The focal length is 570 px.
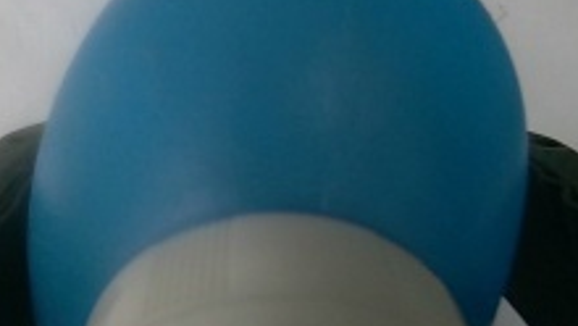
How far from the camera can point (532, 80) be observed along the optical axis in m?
0.228

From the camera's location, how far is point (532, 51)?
0.731ft

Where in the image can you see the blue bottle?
(277, 114)

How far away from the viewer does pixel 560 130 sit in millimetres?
239

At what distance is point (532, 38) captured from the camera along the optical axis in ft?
0.722

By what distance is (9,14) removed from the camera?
19.8 centimetres

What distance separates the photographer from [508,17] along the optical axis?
0.708ft
